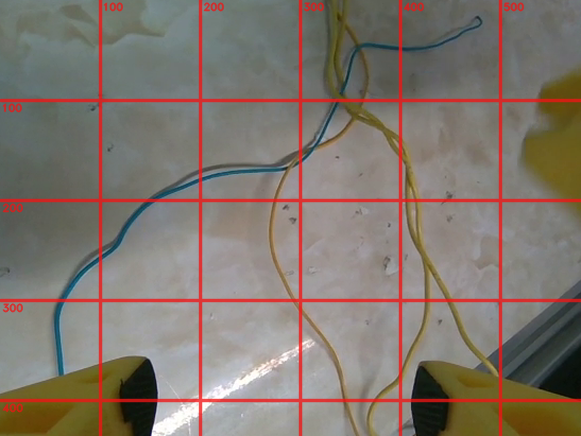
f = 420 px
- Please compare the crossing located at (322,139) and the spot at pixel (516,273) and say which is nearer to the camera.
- the crossing located at (322,139)
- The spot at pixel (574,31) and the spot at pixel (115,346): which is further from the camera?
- the spot at pixel (574,31)
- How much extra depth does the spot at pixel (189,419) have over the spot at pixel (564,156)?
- 0.053 m
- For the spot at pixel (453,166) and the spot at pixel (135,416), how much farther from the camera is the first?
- 0.240 m
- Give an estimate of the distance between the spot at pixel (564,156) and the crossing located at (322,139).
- 0.138 m
